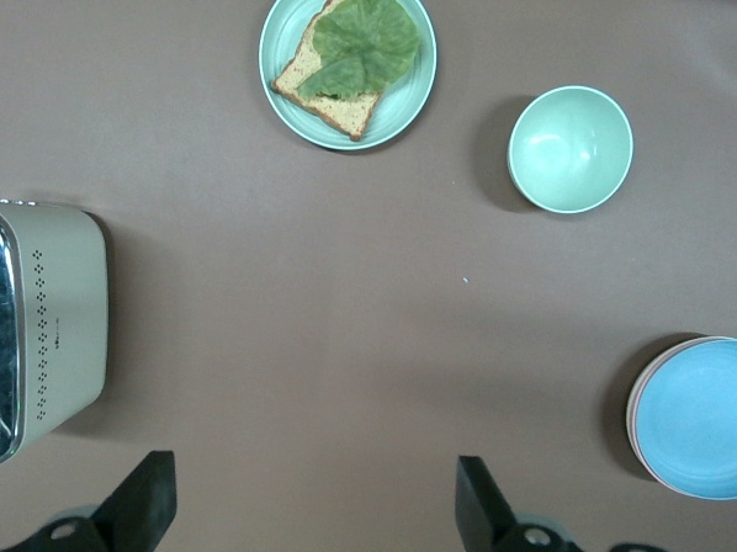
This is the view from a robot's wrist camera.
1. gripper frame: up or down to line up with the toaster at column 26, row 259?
Up
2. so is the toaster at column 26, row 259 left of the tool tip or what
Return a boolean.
True
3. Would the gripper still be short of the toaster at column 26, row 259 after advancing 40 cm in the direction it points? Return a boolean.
False
